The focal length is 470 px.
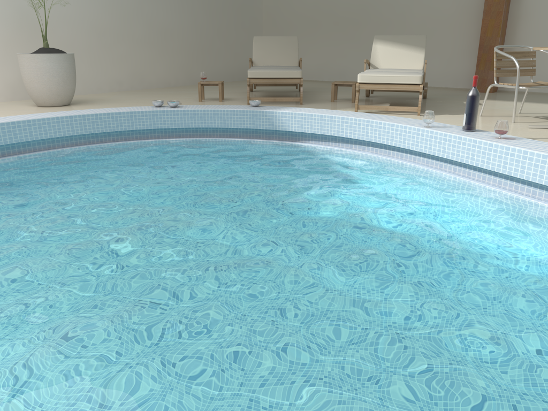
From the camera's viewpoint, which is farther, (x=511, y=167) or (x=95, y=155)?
(x=95, y=155)

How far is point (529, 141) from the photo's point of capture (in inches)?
137

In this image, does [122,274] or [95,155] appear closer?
[122,274]

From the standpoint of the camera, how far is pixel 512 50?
24.6ft

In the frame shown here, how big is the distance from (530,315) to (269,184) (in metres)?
2.11

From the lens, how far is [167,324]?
71.9 inches

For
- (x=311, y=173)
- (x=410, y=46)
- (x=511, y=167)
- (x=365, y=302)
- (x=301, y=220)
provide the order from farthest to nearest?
(x=410, y=46) → (x=311, y=173) → (x=511, y=167) → (x=301, y=220) → (x=365, y=302)

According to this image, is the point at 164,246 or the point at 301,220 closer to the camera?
the point at 164,246

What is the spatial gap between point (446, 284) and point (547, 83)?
3.82m

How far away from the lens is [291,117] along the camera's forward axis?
4997 mm

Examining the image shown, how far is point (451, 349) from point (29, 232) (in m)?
2.30

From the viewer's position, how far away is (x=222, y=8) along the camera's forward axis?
9328mm

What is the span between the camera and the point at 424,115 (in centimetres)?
400

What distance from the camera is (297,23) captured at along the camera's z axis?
979cm

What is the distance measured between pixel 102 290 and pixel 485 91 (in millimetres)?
7257

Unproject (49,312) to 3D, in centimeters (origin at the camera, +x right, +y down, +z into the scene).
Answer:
(-90, 43, 190)

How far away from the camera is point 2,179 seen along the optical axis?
3781mm

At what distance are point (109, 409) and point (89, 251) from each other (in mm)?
1221

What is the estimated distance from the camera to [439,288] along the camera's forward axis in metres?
2.08

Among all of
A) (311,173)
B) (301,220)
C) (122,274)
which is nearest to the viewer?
(122,274)

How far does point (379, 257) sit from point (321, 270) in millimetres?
334

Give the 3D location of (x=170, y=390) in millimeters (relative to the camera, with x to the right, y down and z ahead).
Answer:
(-320, 575, 1476)

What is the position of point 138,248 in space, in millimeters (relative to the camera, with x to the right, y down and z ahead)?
(-712, 224, 2502)
